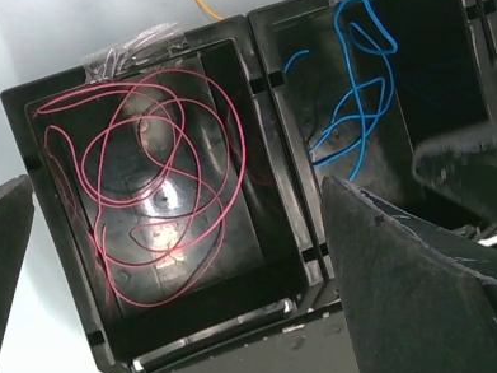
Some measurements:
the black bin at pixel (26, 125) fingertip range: 4.0 inches
